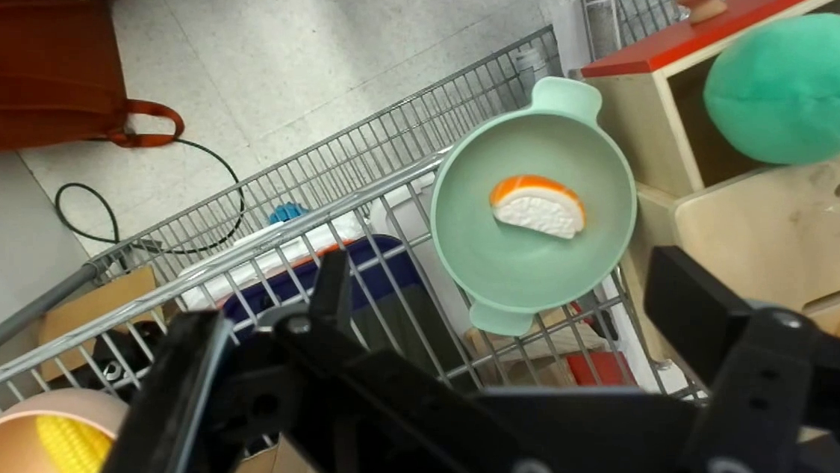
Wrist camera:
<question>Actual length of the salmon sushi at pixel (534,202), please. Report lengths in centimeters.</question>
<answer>5.7cm</answer>
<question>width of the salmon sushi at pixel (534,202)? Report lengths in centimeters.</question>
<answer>3.3cm</answer>
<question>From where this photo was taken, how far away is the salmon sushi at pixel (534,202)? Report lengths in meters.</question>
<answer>0.334m</answer>
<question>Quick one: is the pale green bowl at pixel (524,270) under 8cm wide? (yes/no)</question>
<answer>No</answer>
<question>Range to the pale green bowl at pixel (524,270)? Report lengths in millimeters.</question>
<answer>358mm</answer>
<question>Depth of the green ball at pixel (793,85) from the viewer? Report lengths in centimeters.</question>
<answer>21.5cm</answer>
